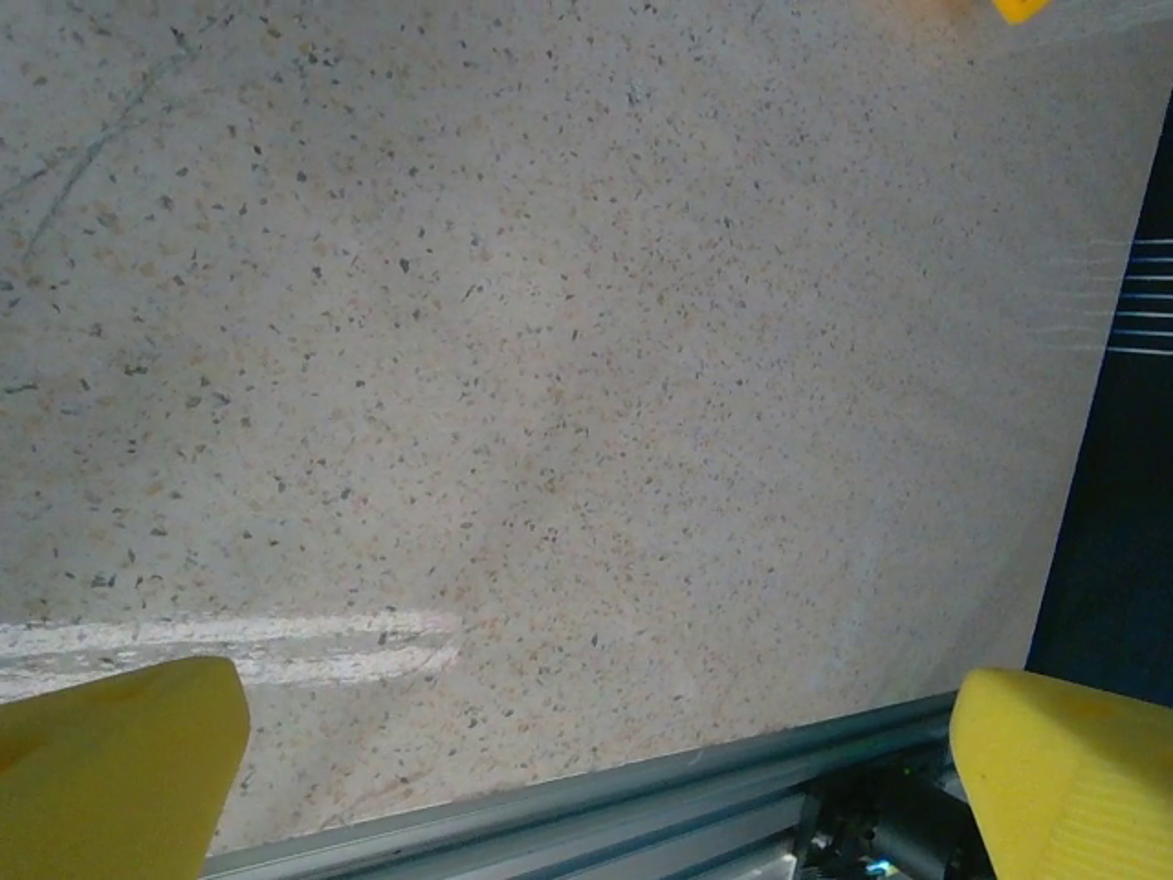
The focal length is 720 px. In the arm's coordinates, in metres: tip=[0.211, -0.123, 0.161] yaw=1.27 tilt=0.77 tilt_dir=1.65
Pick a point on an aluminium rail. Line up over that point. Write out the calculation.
Aluminium rail: pixel (642, 785)
Going straight down, the gripper lands at: (249, 474)
Offset right in the image ≈ 0.165 m
Offset up in the image ≈ -0.188 m
Image right, in the arm's axes = (cos(yaw), sin(yaw)) = (cos(1.27), sin(1.27)) = (0.296, 0.955)
Image up, in the arm's axes = (-sin(yaw), cos(yaw)) = (-0.955, 0.296)
Move = offset right × image right + offset up × image up = 0.165 × (0.296, 0.955) + (-0.188) × (-0.955, 0.296) = (0.228, 0.102) m
Target = tip + move = (0.211, -0.123) + (0.228, 0.102) = (0.439, -0.021) m
Distance to move = √(0.228² + 0.102²) = 0.250 m
Already lined up (within 0.02 m)? 0.250 ≥ 0.02, so no
